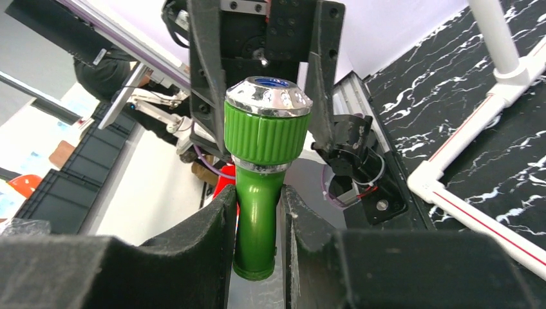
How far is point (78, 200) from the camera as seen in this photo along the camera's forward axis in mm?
1872

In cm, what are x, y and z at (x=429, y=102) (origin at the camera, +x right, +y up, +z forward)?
(28.2, 9.9, 50.2)

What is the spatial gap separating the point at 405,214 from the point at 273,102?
39.9cm

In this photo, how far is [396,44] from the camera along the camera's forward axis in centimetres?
65.1

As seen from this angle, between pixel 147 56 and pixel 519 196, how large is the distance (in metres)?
0.71

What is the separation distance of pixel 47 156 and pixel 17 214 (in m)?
0.57

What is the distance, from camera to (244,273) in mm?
121

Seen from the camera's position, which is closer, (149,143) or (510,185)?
(510,185)

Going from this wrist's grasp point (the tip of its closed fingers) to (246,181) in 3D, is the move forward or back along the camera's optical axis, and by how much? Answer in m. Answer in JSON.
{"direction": "back", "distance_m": 0.025}

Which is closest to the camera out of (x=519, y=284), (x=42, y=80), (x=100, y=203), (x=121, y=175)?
(x=519, y=284)

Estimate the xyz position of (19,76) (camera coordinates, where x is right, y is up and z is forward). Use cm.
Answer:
(-206.6, 65.5, 224.8)

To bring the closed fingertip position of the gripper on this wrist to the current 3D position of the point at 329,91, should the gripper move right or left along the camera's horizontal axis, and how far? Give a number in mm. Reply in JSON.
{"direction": "right", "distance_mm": 50}

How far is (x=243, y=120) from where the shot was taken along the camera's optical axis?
11.1 centimetres

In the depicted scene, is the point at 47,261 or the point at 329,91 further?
the point at 329,91

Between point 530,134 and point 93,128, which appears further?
point 93,128

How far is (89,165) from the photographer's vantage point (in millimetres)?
2048

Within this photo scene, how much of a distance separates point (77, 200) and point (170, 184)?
699 millimetres

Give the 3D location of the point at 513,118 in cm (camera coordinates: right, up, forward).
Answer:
(33.4, 5.4, 38.4)

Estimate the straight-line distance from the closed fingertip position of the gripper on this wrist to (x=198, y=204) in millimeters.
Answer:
2476

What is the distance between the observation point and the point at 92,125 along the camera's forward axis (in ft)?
7.32

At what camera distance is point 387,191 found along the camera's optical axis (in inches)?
18.45

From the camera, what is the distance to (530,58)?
0.38 metres

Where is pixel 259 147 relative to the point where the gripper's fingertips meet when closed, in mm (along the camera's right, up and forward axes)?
(2, 22, -36)

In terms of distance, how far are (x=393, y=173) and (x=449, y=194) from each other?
0.12 meters

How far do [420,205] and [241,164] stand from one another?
1.272ft

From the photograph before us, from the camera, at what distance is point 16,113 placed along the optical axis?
83.46 inches

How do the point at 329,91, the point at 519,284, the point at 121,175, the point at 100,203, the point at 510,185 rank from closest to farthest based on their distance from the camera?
the point at 519,284 → the point at 329,91 → the point at 510,185 → the point at 100,203 → the point at 121,175
